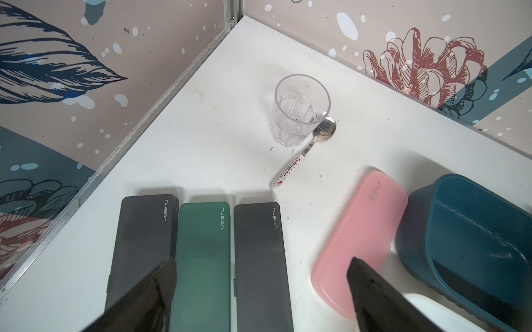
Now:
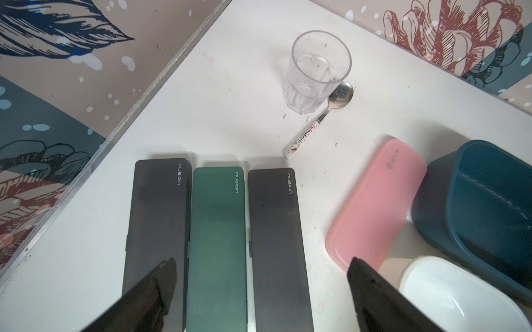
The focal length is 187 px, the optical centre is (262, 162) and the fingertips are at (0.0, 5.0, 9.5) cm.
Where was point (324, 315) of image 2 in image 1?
out of view
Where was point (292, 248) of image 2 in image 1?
[276, 285]
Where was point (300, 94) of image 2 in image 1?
[284, 130]
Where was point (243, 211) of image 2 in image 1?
[229, 247]
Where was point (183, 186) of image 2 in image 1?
[169, 222]
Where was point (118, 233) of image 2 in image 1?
[100, 273]
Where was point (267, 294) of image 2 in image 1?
[251, 329]
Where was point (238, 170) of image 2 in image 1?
[224, 205]
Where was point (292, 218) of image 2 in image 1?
[277, 253]
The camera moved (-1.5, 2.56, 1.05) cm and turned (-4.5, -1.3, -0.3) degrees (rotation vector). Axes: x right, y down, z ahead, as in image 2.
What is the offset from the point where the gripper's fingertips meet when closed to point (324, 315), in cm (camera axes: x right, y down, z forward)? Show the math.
Match in image 1: out of view, so can't triangulate
Depth ≈ 24.8 cm
Right of the camera ≈ 8.3 cm
Down from the camera ≈ 19.1 cm
From the fingertips = (right, down, depth) − fingertips = (8.3, 19.1, 24.8) − (0.0, 5.0, 9.5) = (8.3, 14.1, 15.3) cm
Would the fingertips close on that exact spot? no
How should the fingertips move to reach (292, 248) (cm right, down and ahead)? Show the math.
Match in image 1: (276, 285)
Lens distortion: small, but non-square pixels can throw off triangulation
Depth ≈ 24.2 cm
Right of the camera ≈ 3.8 cm
Down from the camera ≈ 10.5 cm
From the fingertips = (right, down, depth) − fingertips = (3.8, 10.5, 24.2) − (0.0, 5.0, 9.5) = (3.8, 5.5, 14.7) cm
Would the fingertips close on that exact spot? no
